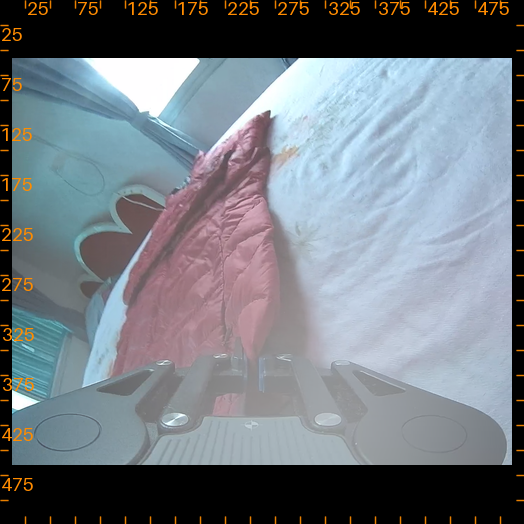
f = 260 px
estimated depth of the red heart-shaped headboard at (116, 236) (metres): 1.79
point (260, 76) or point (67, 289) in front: point (260, 76)
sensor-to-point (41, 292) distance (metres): 1.86
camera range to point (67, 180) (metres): 1.43
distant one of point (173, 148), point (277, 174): point (173, 148)
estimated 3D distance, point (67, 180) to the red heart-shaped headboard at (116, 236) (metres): 0.60
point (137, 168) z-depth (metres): 1.51
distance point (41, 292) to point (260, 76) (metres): 2.58
